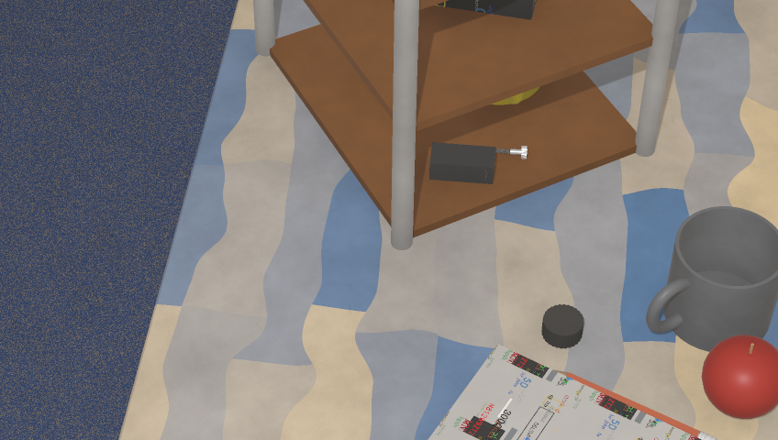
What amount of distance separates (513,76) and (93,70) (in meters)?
1.357

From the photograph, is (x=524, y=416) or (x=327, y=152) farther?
(x=327, y=152)

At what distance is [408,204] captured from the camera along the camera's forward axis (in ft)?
5.116

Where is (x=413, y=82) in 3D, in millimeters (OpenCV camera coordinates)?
(19, -109, 1456)

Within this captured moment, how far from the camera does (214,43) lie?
2.824 meters

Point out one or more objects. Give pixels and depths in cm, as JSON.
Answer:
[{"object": "cap", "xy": [562, 326], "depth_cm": 152.1}]

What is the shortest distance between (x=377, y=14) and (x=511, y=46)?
0.399 feet

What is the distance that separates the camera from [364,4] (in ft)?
5.273

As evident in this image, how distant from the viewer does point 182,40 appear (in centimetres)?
282.7

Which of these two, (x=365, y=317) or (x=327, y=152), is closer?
(x=365, y=317)

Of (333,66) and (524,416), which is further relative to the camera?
(333,66)

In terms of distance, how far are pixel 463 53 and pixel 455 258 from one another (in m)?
0.178

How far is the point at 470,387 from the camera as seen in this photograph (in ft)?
4.783

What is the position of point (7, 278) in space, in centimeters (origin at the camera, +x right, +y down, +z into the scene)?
(-51.8, 7.9, 249.7)

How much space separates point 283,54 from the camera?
5.762 feet

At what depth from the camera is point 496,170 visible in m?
1.653

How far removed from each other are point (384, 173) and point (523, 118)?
0.147 metres

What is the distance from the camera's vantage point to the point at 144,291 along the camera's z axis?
2.483m
